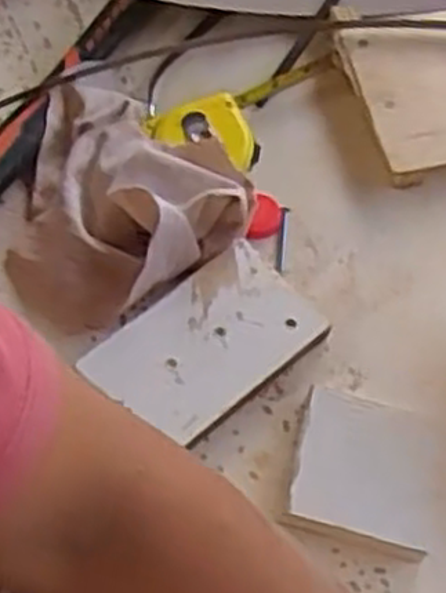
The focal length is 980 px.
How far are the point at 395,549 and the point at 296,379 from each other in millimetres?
113

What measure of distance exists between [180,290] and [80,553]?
0.972ft

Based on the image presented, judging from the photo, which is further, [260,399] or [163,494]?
[260,399]

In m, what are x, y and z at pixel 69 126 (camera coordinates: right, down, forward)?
(-0.101, -0.112, 0.636)

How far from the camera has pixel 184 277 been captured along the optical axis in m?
0.603

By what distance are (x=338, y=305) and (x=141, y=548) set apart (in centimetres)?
33.0

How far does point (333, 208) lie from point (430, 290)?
0.082 m

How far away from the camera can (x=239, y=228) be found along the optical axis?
23.64 inches

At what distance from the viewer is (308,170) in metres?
0.656

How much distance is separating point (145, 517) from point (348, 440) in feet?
0.880

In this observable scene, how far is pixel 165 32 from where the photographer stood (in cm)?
67.2

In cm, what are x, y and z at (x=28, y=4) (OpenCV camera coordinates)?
(-14.3, -21.4, 70.9)

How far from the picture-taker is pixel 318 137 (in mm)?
669

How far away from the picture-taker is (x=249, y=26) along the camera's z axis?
687 mm

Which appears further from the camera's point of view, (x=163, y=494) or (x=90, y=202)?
(x=90, y=202)

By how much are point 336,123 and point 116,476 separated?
42.2 cm

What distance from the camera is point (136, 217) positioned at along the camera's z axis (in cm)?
58.1

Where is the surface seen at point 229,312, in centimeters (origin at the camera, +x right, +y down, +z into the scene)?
(0.4, 1.0, 58.4)

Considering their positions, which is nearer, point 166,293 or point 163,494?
point 163,494

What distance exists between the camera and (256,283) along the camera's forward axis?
59.5 cm

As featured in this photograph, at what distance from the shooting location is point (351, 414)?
22.22 inches
